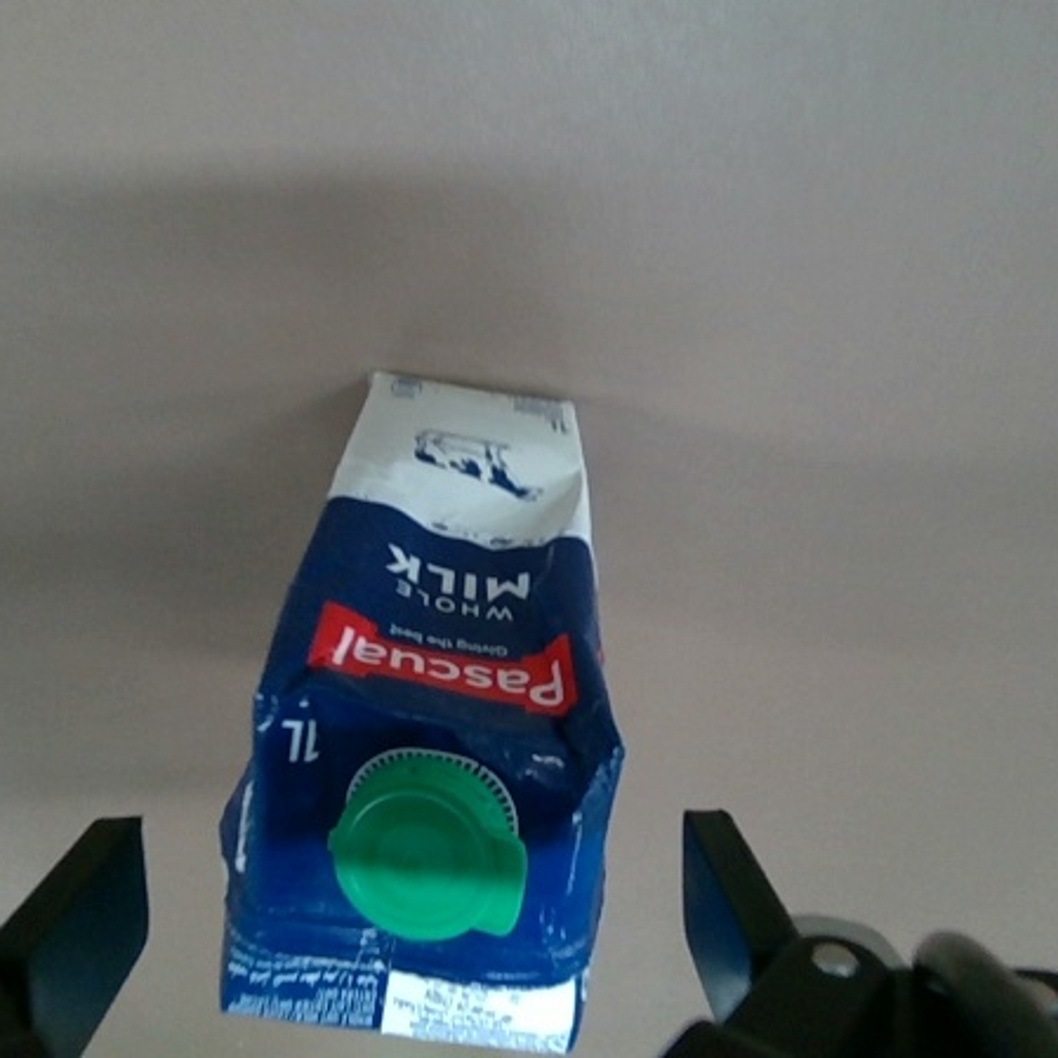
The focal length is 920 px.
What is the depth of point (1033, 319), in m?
0.317
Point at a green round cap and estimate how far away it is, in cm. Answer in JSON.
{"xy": [427, 854], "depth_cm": 16.0}
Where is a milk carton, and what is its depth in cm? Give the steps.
Position in the image: (434, 741)
Edge pixels: (258, 686), (619, 738)
Size in the image = sqrt((619 - 258)**2 + (738 - 686)**2) = 365 px
Actual size ~ 6.8 cm
Distance = focal length * actual size / size in the image = 920 * 6.8 / 365 = 17.1 cm
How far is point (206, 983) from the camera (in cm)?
43.5
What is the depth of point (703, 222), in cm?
30.4
